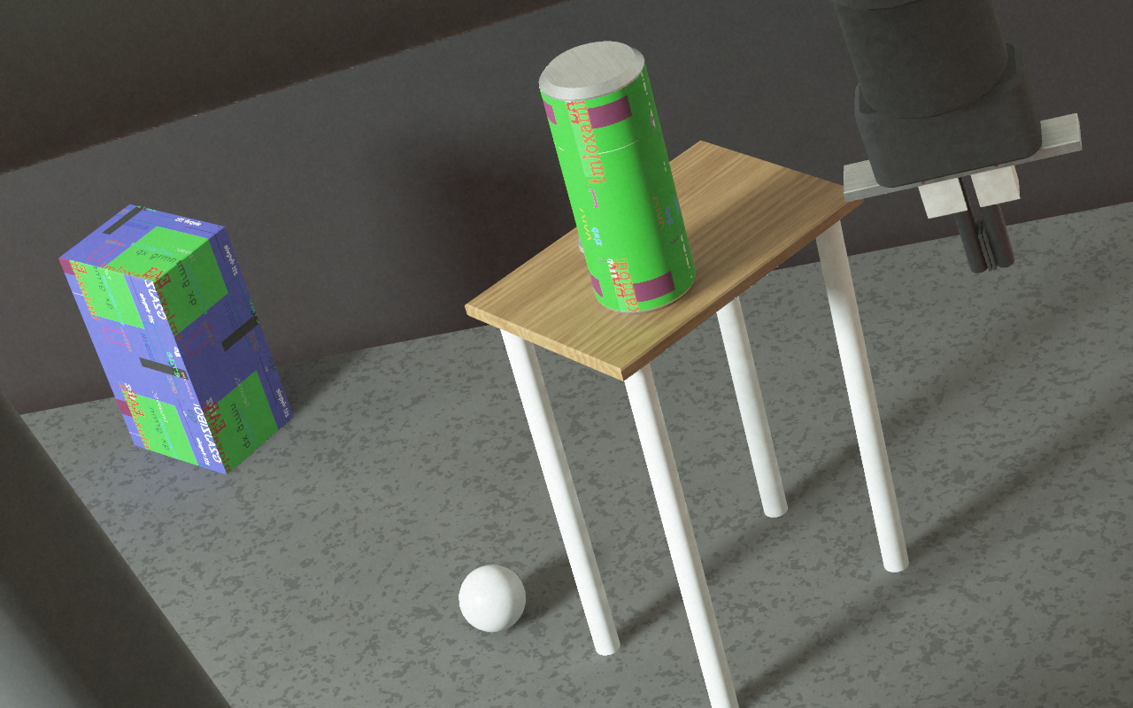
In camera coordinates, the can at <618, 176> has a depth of 1.24 m.
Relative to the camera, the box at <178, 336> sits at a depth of 1.65 m.
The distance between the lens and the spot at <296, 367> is 1.80 m.
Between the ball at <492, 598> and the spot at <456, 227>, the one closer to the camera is the ball at <492, 598>.
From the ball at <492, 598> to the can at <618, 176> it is 0.34 m.
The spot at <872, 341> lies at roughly 1.66 m from the camera.
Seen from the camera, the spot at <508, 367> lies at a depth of 1.74 m.
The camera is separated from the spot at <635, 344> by 1.27 m.
